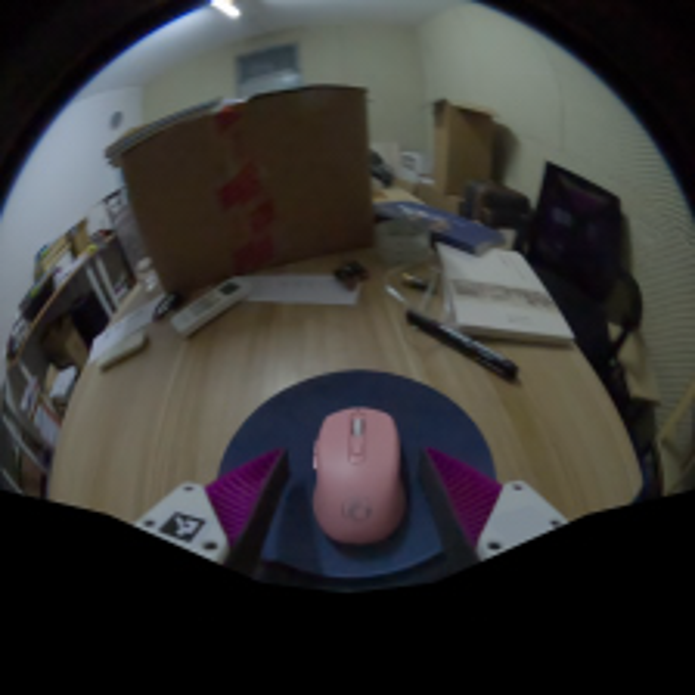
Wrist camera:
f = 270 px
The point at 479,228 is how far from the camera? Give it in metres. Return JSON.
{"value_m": 0.505}

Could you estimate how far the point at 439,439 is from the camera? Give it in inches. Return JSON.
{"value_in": 8.3}

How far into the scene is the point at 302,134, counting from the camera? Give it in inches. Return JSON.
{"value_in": 12.3}

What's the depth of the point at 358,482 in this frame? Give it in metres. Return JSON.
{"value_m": 0.156}

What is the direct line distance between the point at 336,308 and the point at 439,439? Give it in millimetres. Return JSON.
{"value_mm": 215}

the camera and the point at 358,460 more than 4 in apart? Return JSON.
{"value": true}

